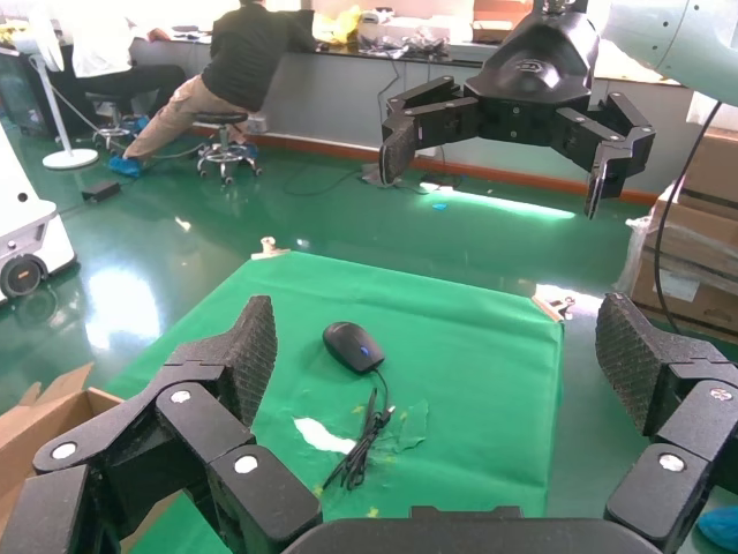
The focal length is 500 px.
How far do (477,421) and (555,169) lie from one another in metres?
2.68

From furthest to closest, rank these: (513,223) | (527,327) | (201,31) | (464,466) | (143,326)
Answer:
1. (201,31)
2. (513,223)
3. (143,326)
4. (527,327)
5. (464,466)

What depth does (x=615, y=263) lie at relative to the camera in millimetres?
2321

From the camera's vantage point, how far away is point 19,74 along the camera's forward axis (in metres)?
3.79

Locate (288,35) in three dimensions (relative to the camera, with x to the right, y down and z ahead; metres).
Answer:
(-0.480, -1.465, 3.090)

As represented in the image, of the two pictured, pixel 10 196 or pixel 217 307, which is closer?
pixel 217 307

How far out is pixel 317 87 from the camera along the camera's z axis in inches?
133.68

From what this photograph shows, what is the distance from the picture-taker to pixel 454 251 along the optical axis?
246.7 cm

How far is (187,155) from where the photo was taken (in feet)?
12.01

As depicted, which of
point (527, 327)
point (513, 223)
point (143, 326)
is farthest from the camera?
point (513, 223)

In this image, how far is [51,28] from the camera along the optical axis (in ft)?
11.13

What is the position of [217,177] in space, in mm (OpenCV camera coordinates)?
(-966, -640, 3305)

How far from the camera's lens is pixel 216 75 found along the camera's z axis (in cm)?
299.7

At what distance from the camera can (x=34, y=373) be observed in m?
1.83

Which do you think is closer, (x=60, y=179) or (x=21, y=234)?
(x=21, y=234)

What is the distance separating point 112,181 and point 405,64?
1917 mm

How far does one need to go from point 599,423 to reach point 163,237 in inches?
87.10

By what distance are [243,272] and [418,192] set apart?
2.25 m

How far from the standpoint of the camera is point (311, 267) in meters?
0.91

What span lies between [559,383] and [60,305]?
214.6cm

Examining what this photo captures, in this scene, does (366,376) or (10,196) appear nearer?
(366,376)

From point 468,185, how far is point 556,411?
102.78 inches

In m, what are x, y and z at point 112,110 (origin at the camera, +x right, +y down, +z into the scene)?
(-1.885, -1.231, 3.845)
